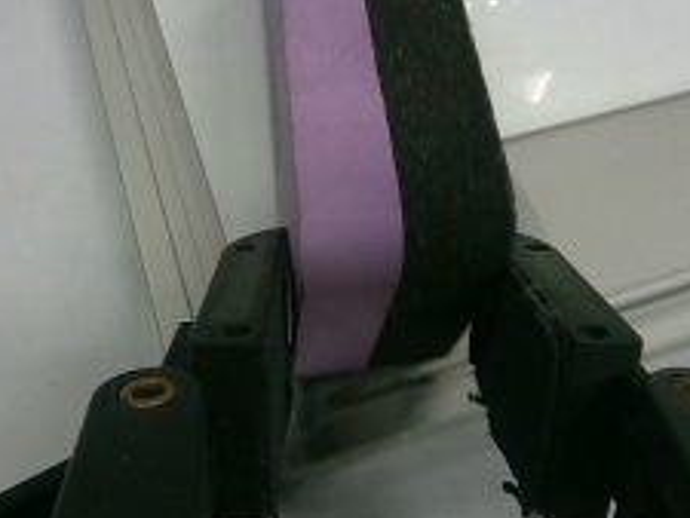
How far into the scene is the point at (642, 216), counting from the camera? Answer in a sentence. The point at (642, 216) sits 15 cm from the camera.
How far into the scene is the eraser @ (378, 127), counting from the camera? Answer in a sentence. The eraser @ (378, 127) sits 9 cm from the camera.
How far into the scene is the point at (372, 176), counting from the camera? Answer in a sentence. The point at (372, 176) sits 9 cm from the camera.
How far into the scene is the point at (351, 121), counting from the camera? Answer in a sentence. The point at (351, 121) sits 9 cm from the camera.
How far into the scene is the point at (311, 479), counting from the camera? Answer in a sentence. The point at (311, 479) sits 12 cm from the camera.
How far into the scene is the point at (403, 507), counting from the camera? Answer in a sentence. The point at (403, 507) sits 12 cm from the camera.
